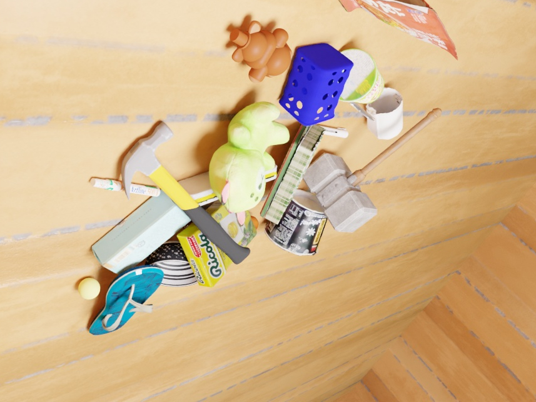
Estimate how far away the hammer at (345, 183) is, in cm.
121.5
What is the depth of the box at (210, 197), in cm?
107.9
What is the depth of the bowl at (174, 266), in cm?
115.4
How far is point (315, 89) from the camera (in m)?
0.975
